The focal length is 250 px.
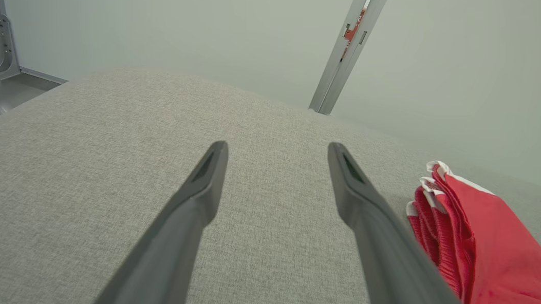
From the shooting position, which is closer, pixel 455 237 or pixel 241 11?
pixel 455 237

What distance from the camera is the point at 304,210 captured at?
249mm

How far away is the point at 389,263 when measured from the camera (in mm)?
62

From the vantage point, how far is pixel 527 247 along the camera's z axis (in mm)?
242

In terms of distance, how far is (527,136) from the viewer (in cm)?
75.4

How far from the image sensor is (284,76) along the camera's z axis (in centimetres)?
73.1

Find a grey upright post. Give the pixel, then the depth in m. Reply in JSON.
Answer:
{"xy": [351, 37], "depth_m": 0.652}

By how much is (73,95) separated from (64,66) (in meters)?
0.667

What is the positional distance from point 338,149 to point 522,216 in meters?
0.451

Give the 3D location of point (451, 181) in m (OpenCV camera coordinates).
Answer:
(0.178, 0.029, 0.245)

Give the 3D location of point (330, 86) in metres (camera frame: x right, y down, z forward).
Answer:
(0.178, -0.196, 0.734)

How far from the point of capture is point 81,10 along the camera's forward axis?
0.675 metres

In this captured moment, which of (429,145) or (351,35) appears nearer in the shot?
(351,35)

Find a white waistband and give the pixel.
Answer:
(467, 183)

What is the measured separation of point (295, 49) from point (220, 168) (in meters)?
0.665

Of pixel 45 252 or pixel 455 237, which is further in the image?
pixel 455 237

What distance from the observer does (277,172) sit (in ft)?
0.917

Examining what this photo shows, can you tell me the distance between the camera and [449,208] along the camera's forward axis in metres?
0.224

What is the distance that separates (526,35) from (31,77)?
148.4cm

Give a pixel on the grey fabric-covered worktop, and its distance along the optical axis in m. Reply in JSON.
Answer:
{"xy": [95, 176], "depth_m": 0.215}
